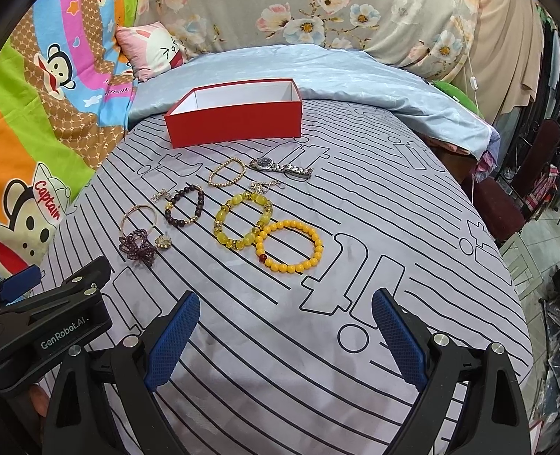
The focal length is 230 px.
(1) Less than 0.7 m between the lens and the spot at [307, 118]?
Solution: Yes
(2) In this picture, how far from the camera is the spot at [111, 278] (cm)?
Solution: 19.8 cm
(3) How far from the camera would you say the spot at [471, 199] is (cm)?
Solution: 68.9 cm
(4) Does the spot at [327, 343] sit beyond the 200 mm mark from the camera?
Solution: No
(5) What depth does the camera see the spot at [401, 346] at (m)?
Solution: 0.074 m
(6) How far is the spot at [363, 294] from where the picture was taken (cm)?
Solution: 18.7 cm
